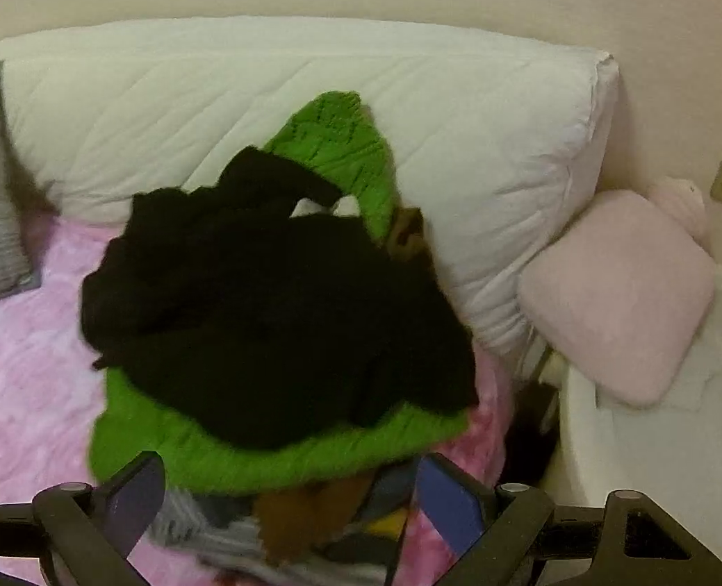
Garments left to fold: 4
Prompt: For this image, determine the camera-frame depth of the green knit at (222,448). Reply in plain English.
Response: Maybe 33.2 cm.

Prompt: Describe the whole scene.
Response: A pile of clothes sits on a pink bed cover, with a black garment on top of a green knit and other fabrics underneath. A long white bolster lies behind the pile, and a fluffy pink item rests on a pale surface to the right. Two gripper fingers reach in from the bottom of the view.

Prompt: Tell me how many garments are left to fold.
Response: 4 garments

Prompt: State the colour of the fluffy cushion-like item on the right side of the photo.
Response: The fluffy item on the right is pale pink.

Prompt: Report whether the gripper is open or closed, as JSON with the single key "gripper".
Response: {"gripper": "open"}

